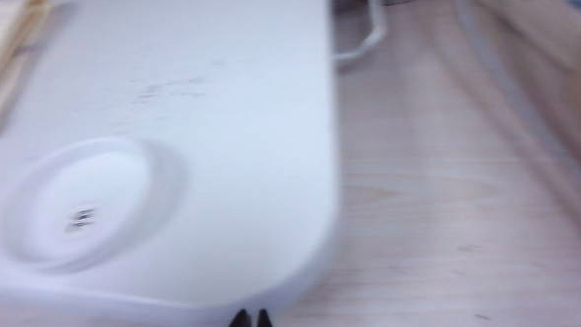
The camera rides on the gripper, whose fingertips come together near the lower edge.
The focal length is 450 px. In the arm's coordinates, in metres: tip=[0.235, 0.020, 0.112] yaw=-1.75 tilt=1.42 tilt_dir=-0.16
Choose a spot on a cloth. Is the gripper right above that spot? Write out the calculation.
Cloth: at (10, 63)
Going straight down, the gripper lands: below the picture
Gap right in the picture ≈ -0.178 m
Gap up in the picture ≈ 0.191 m
Picture right, in the arm's axes = (cos(yaw), sin(yaw)) = (cos(-1.75), sin(-1.75)) = (-0.178, -0.984)
Picture up, in the arm's axes = (-sin(yaw), cos(yaw)) = (0.984, -0.178)
Move = gap right × picture right + gap up × picture up = -0.178 × (-0.178, -0.984) + 0.191 × (0.984, -0.178) = (0.220, 0.141) m
New position = tip + move = (0.235, 0.020) + (0.220, 0.141) = (0.455, 0.161) m
Length of the move = √(0.220² + 0.141²) = 0.261 m
Lined up (within 0.02 m)? 0.261 ≥ 0.02, so no
